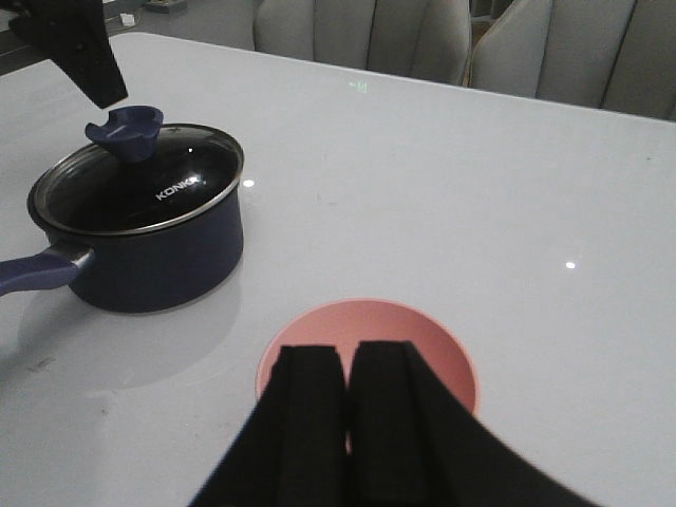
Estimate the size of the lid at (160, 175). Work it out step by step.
Actual size ≈ 17.2 cm
Edges: (38, 213), (241, 151)
Apparent size = √((241 − 38)² + (213 − 151)²) = 212 px
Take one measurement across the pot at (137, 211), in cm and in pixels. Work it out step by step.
Actual size ≈ 17.1 cm
Edges: (113, 309), (143, 105)
Apparent size = √((143 − 113)² + (309 − 105)²) = 206 px
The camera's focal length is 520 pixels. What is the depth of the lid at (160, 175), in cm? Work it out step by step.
Distance from the camera = focal length × actual size / apparent size = 520 × 17.2 / 212 = 42.2 cm
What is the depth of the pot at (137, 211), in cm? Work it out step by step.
Distance from the camera = focal length × actual size / apparent size = 520 × 17.1 / 206 = 43.2 cm
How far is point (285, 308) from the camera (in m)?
0.443
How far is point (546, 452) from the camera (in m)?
0.339
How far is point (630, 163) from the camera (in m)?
0.647
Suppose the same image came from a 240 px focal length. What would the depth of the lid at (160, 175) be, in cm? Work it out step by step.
Distance from the camera = focal length × actual size / apparent size = 240 × 17.2 / 212 = 19.5 cm
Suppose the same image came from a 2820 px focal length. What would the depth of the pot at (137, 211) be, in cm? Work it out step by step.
Distance from the camera = focal length × actual size / apparent size = 2820 × 17.1 / 206 = 234.1 cm
